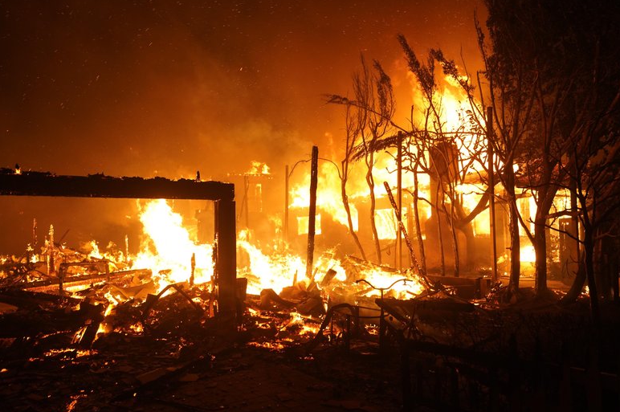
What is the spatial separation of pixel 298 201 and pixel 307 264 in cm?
2453

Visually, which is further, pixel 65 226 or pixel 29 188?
pixel 65 226

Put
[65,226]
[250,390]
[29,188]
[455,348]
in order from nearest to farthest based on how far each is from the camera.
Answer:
[455,348]
[250,390]
[29,188]
[65,226]

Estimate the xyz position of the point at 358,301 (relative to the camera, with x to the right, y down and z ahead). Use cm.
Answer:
(144, 284, 1131)

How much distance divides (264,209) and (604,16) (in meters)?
38.1

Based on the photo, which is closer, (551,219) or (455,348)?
(455,348)

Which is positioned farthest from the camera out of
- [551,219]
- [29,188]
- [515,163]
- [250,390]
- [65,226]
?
[65,226]

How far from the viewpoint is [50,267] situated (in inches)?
772

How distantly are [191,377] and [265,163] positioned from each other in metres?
44.4

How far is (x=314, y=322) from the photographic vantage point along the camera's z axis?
1169 centimetres

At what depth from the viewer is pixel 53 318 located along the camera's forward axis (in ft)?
32.9

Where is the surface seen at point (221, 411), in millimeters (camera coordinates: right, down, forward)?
(-1446, 3352, 6170)

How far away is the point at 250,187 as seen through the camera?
148ft

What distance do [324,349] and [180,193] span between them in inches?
218

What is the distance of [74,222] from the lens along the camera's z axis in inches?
1614

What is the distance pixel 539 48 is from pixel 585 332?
8.55 m

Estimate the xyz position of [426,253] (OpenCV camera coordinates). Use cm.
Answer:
(644, 262, 2104)

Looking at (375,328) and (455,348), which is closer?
(455,348)

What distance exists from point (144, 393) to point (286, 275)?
13.3 metres

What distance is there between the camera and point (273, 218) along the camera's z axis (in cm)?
4227

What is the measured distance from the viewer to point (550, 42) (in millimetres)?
11993

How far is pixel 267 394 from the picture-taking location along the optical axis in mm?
6804

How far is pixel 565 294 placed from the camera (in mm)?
12621
